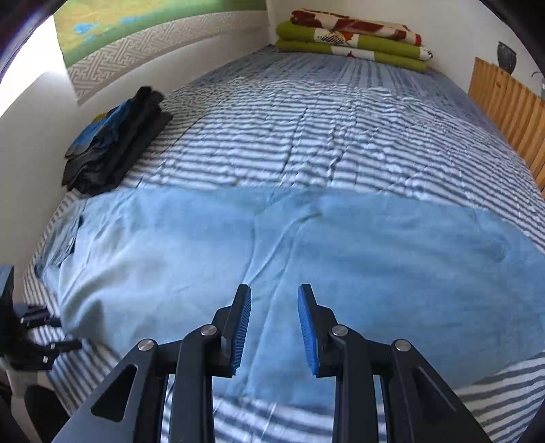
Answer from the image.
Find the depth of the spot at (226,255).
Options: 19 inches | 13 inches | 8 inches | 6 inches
8 inches
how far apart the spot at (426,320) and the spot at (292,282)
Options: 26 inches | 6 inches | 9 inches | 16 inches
6 inches
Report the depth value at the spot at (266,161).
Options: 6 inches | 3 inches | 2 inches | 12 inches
12 inches
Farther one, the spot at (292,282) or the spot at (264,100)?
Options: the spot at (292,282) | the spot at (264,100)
the spot at (264,100)
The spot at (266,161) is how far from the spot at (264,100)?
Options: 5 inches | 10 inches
10 inches
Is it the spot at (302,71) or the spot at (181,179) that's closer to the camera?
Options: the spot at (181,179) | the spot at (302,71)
the spot at (181,179)
